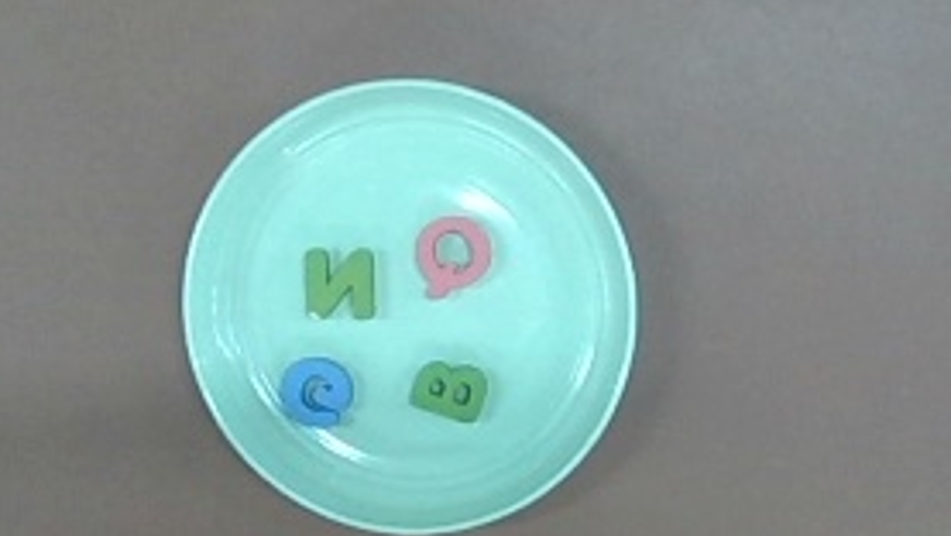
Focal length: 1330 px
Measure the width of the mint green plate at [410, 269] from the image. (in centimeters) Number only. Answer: 19.8
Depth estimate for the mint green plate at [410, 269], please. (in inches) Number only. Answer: 23.5
